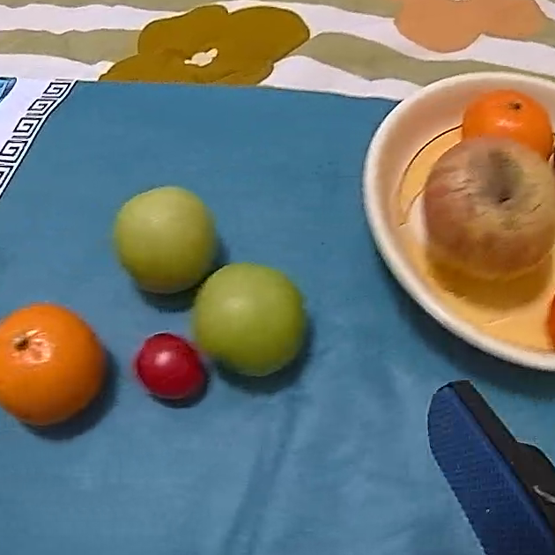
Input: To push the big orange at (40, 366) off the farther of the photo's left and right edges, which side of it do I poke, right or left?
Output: left
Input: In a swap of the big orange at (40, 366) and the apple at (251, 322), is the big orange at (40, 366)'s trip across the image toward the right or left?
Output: right
